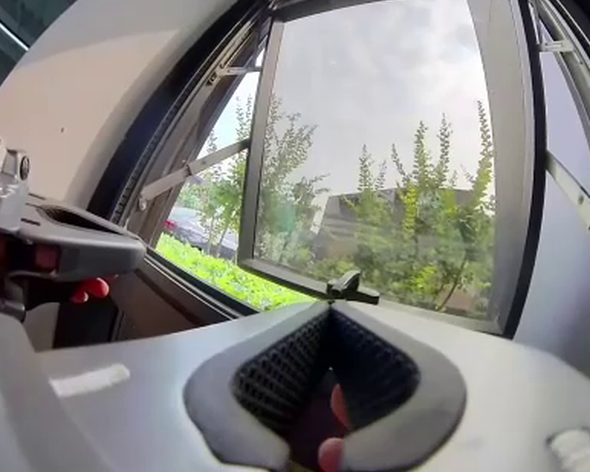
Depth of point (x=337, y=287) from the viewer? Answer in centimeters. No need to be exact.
52 cm
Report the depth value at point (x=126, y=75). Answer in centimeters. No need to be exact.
32 cm
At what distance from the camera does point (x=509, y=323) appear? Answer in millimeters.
323 mm
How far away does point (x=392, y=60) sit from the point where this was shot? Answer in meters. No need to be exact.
0.40 m
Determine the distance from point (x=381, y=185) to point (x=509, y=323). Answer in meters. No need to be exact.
0.38 m
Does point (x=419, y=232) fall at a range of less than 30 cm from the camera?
no
